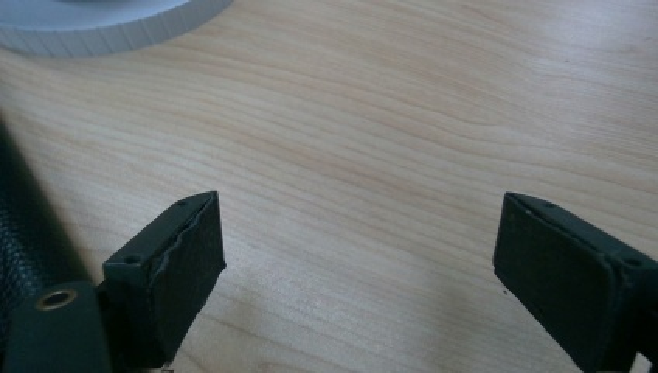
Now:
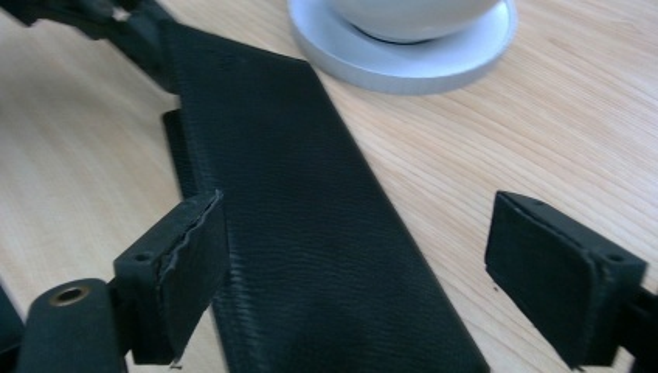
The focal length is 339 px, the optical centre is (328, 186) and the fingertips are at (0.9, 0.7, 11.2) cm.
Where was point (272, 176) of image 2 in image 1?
out of view
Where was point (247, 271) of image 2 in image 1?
out of view
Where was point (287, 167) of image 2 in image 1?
out of view
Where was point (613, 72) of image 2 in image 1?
out of view
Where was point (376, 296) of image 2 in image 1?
out of view
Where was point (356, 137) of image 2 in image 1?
[33, 116]
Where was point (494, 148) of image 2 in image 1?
[227, 87]
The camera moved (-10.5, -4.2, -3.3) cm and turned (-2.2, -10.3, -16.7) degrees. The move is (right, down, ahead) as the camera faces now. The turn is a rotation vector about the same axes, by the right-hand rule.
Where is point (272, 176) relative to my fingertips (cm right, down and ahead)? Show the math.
Match in image 1: out of view, so can't triangulate
Depth by eye ~ 14.8 cm
Right of the camera = (x - centre x) * depth / focal length = (272 - 328) * 14.8 / 339 = -2.4 cm
Down from the camera = (y - centre y) * depth / focal length = (176 - 186) * 14.8 / 339 = -0.4 cm
Offset = (right, down, depth) - fingertips = (-2.4, -0.4, 14.8) - (0.9, 0.7, 11.2) = (-3.3, -1.1, 3.6) cm
Between the fingers? no
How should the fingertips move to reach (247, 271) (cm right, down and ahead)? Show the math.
Match in image 1: out of view, so can't triangulate
Depth by eye ~ 10.5 cm
Right of the camera = (x - centre x) * depth / focal length = (247 - 328) * 10.5 / 339 = -2.5 cm
Down from the camera = (y - centre y) * depth / focal length = (271 - 186) * 10.5 / 339 = 2.6 cm
Offset = (right, down, depth) - fingertips = (-2.5, 2.6, 10.5) - (0.9, 0.7, 11.2) = (-3.4, 1.9, -0.7) cm
Between the fingers? maybe
